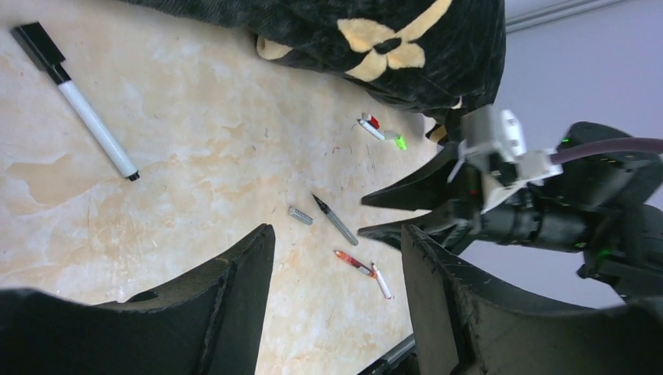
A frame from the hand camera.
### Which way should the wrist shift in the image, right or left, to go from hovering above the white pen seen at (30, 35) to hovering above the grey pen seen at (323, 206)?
Right

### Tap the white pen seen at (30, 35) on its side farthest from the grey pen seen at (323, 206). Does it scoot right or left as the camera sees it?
Right

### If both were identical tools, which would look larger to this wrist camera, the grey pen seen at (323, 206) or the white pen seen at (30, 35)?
The white pen

